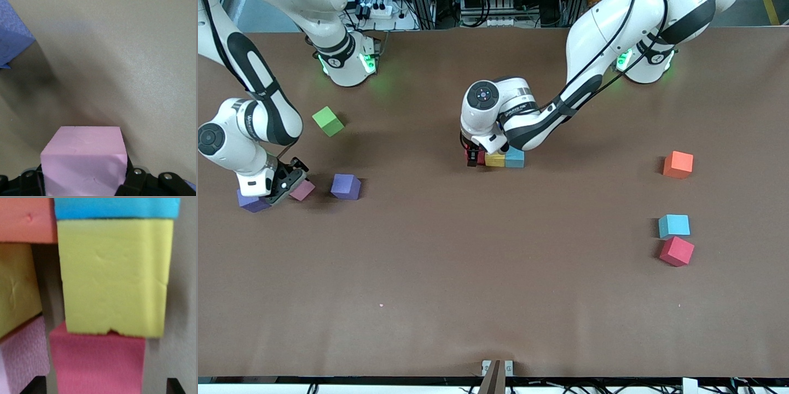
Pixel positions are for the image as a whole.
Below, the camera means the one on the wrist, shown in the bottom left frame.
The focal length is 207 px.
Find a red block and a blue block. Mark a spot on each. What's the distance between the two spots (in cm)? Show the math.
Red block: at (99, 377), depth: about 12.9 cm
Blue block: at (117, 199), depth: about 9.6 cm
Difference across the image: about 9.5 cm
Depth difference = 12.9 - 9.6 = 3.3 cm
Straight-line distance = sqrt(difference across the image^2 + depth difference^2) = sqrt(9.5^2 + 3.3^2) = 10.1 cm
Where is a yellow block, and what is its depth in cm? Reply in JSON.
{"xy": [114, 276], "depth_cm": 10.8}
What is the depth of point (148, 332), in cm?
11.6
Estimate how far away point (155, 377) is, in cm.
19.2
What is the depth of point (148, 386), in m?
0.196
